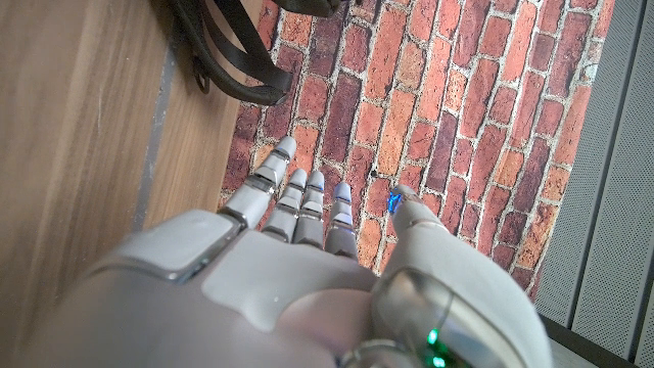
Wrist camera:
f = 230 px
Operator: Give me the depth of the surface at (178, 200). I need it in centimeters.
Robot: 30.1
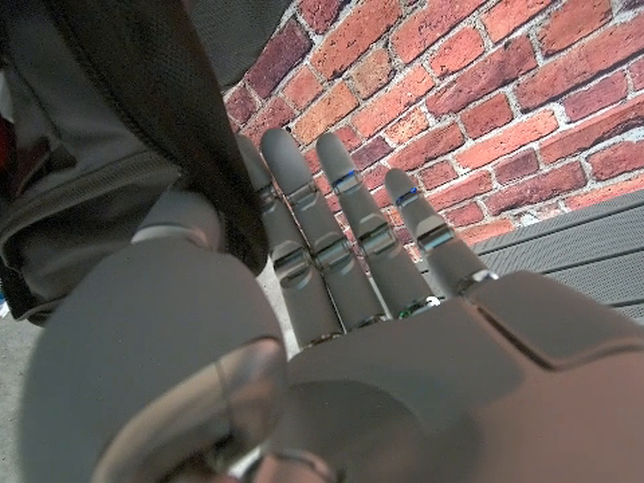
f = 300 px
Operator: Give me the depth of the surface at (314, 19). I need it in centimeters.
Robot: 54.8
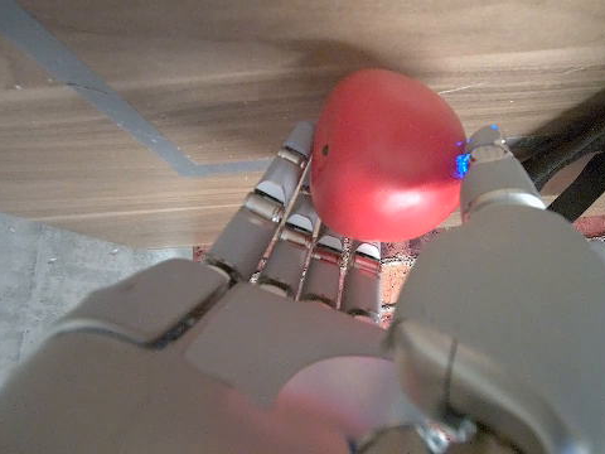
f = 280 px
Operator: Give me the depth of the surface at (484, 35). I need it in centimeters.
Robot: 12.1
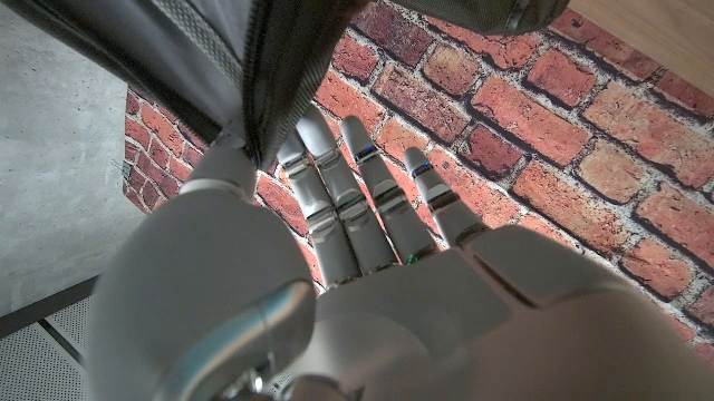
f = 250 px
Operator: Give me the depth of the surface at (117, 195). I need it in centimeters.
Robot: 101.6
